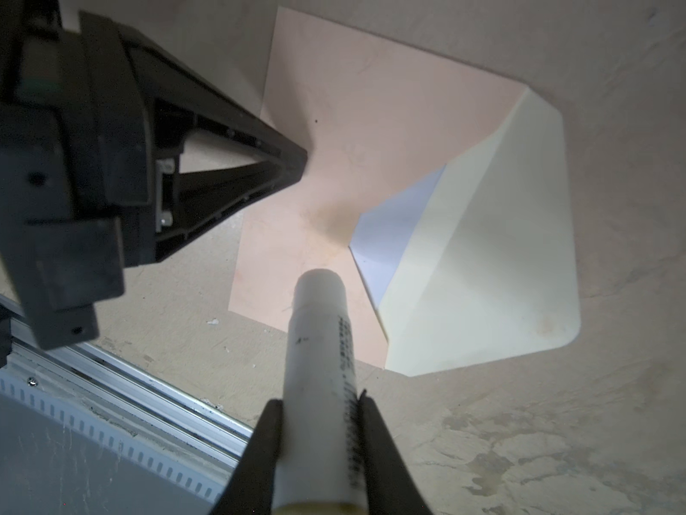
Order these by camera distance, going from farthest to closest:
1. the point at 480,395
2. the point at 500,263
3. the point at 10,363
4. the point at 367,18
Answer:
1. the point at 10,363
2. the point at 480,395
3. the point at 500,263
4. the point at 367,18

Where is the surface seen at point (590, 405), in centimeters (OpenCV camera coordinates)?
(14.9, 8.4, 19.1)

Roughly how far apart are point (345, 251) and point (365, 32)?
97 mm

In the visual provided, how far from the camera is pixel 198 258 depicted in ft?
0.59

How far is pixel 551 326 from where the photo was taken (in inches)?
6.78

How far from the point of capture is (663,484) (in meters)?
0.21

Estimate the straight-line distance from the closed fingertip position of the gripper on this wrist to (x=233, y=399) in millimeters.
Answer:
169

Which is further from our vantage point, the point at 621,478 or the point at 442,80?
the point at 621,478

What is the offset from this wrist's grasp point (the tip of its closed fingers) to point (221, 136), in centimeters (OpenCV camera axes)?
(-3.4, -8.9, 0.4)

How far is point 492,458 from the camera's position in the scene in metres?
0.22

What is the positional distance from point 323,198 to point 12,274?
4.77 inches

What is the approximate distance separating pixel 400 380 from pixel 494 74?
169 mm

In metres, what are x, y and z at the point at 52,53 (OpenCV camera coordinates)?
(-0.068, -0.045, 0.062)

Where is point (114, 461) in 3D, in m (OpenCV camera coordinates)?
(-0.242, 0.202, 0.288)

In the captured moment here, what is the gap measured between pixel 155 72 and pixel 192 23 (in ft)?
0.25

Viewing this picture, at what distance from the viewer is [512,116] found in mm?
133

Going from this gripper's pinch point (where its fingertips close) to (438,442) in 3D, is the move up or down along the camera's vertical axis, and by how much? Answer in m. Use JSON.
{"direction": "down", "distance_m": 0.077}

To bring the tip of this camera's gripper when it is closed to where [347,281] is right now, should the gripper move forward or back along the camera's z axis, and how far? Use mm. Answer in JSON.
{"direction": "forward", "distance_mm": 79}

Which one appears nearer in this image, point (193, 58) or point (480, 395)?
point (193, 58)

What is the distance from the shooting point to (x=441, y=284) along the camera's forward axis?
0.17m

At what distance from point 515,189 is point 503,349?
9.0 centimetres

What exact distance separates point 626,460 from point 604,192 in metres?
0.17

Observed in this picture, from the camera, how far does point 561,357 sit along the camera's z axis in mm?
179

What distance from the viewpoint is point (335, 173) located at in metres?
0.15

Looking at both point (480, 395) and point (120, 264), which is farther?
point (480, 395)

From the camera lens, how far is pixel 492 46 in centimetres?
12.4

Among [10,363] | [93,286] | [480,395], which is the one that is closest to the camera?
[93,286]
